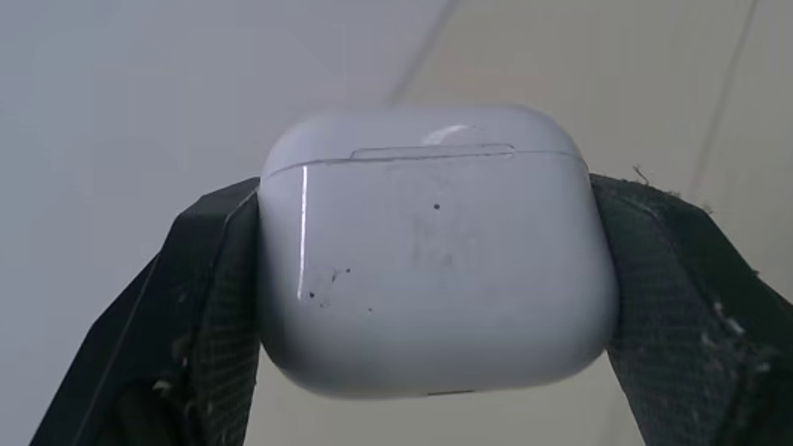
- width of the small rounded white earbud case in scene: 0.050 meters.
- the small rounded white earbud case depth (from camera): 0.080 meters.
